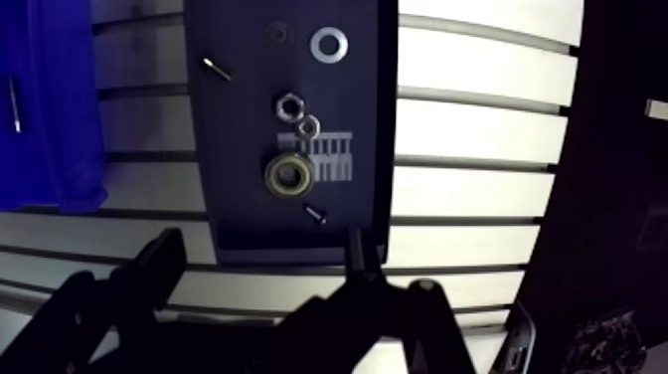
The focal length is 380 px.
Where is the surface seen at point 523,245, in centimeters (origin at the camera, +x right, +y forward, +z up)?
(17.5, 31.2, -4.3)

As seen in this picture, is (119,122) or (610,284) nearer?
(119,122)

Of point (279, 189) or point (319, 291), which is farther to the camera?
point (319, 291)

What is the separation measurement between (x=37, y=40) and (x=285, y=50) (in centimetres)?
15.8

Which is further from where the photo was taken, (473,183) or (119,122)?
(473,183)

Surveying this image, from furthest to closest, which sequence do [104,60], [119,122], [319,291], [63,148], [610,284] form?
[610,284]
[319,291]
[119,122]
[104,60]
[63,148]

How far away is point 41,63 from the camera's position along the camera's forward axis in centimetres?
16.3

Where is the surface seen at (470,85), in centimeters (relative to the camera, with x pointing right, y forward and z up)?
(9.9, 24.8, 7.9)

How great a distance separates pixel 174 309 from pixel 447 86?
30.6cm

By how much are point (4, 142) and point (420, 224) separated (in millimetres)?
355

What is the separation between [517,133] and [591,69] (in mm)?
1279

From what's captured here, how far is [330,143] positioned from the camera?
0.258 metres

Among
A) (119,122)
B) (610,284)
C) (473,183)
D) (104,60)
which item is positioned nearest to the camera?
(104,60)

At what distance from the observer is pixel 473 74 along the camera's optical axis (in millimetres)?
245

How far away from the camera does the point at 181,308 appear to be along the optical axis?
0.330 metres

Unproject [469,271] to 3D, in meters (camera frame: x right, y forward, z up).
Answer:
(0.126, 0.325, -0.067)

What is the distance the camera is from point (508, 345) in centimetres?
35.9

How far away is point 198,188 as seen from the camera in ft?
0.907

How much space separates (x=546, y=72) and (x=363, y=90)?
144mm

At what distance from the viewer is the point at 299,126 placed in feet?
0.826

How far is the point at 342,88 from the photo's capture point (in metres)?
0.242

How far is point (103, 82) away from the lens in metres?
0.235

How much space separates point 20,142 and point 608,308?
246.2 centimetres
